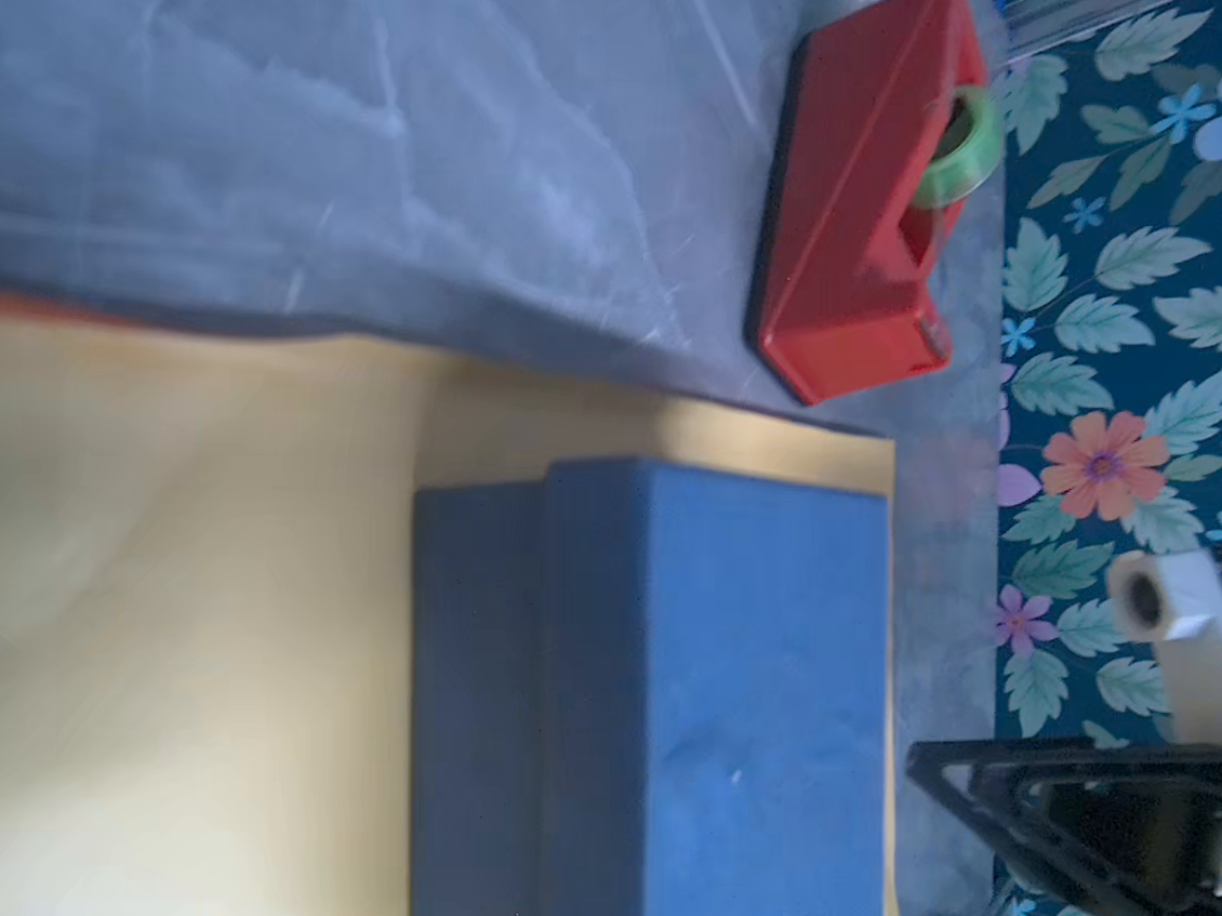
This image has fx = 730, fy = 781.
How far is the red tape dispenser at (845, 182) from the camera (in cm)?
30.7
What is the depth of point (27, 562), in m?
0.127
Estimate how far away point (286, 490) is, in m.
0.160
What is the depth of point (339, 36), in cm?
17.0
